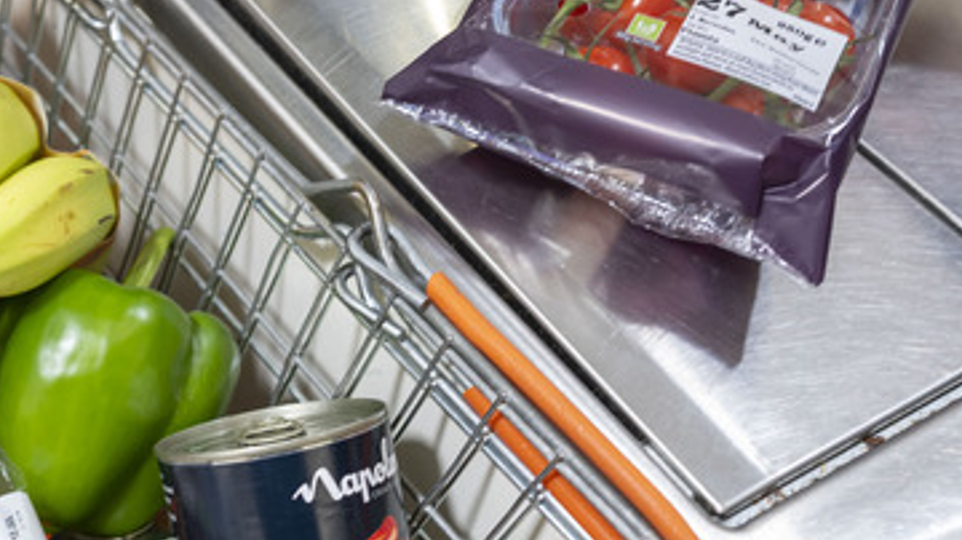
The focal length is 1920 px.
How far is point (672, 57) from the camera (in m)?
0.59
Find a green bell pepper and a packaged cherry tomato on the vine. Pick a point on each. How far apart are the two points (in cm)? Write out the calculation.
Green bell pepper: at (100, 391), depth ≈ 61.2 cm
Packaged cherry tomato on the vine: at (698, 14), depth ≈ 59.5 cm
Difference across the image ≈ 22.1 cm
Depth difference = 61.2 − 59.5 = 1.7 cm
Total distance = √(difference across the image² + depth difference²) = √(22.1² + 1.7²) = 22.2 cm
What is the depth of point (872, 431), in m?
0.56
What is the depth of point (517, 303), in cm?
59.7
